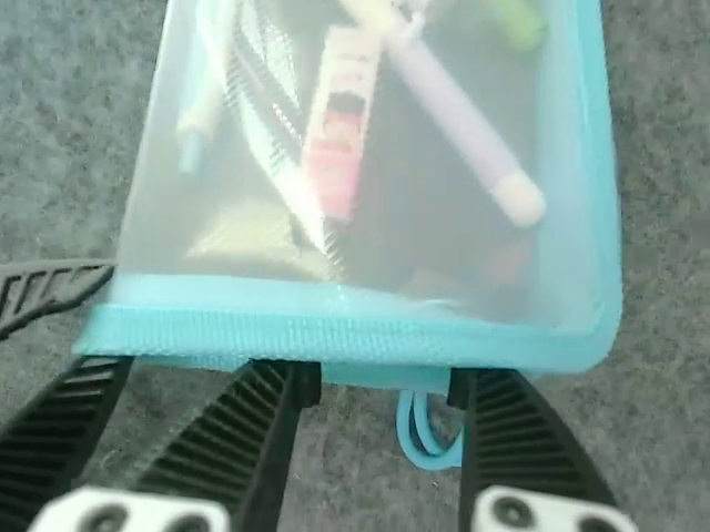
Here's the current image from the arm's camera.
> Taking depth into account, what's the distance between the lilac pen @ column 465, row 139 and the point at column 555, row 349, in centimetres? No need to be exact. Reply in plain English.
Straight-line distance, the lilac pen @ column 465, row 139 to the point at column 555, row 349: 8 centimetres.
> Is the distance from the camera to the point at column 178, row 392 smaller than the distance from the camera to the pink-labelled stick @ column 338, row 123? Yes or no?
No.
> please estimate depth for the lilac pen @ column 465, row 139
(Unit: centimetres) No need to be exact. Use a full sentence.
The lilac pen @ column 465, row 139 has a depth from the camera of 16 centimetres.
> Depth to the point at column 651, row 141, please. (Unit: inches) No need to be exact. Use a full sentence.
Looking through the camera, the point at column 651, row 141 is about 8 inches away.
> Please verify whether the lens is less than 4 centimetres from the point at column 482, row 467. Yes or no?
No.
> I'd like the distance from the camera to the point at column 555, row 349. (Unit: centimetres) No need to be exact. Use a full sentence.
The range from the camera to the point at column 555, row 349 is 12 centimetres.
